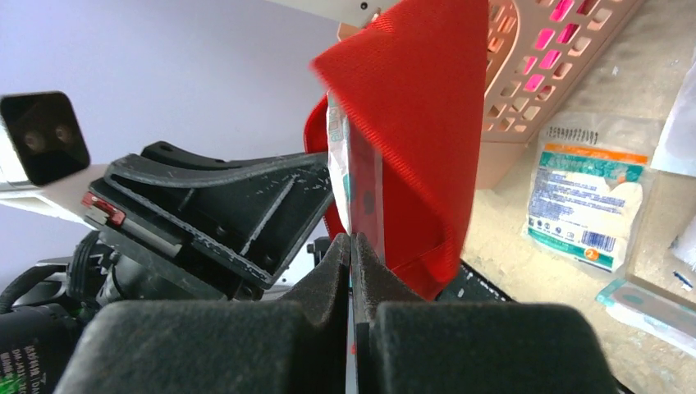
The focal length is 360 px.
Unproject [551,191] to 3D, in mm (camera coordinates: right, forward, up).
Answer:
(176, 316, 10)

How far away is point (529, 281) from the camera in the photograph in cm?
35.6

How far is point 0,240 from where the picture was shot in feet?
1.95

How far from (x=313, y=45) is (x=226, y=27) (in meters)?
0.15

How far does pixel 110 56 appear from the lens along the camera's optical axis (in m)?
0.55

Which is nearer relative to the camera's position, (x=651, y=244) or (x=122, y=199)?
(x=122, y=199)

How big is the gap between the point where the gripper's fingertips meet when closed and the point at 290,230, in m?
0.06

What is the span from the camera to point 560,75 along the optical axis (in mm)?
292

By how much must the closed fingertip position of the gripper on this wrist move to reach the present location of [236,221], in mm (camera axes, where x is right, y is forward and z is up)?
(-62, 43, 5)

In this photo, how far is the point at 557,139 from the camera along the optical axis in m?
0.31

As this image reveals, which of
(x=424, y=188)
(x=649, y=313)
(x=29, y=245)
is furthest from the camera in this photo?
(x=29, y=245)

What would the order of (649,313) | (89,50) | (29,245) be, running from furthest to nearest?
(29,245) → (89,50) → (649,313)

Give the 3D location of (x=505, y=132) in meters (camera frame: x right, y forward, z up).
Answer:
(0.136, 0.320, 0.063)

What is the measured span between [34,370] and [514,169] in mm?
387

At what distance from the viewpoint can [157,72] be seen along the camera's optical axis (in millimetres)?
581

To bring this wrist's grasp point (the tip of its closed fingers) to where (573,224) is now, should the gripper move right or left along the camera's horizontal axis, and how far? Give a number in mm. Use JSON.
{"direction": "right", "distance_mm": 185}

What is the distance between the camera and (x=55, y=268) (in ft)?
0.76

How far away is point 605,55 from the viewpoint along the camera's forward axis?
27.8 cm

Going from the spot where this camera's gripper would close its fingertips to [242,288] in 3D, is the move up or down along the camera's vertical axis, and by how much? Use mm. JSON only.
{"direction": "down", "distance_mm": 31}

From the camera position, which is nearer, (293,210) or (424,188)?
(424,188)

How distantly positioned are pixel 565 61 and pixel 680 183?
12.0 centimetres

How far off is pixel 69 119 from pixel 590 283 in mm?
386

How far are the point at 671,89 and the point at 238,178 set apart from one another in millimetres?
291

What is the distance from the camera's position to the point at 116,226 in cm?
17.1

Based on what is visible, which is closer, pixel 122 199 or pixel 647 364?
pixel 122 199

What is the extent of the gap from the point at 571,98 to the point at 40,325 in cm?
39.6

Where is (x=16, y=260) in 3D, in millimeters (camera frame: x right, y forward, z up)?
(-587, 612, -100)
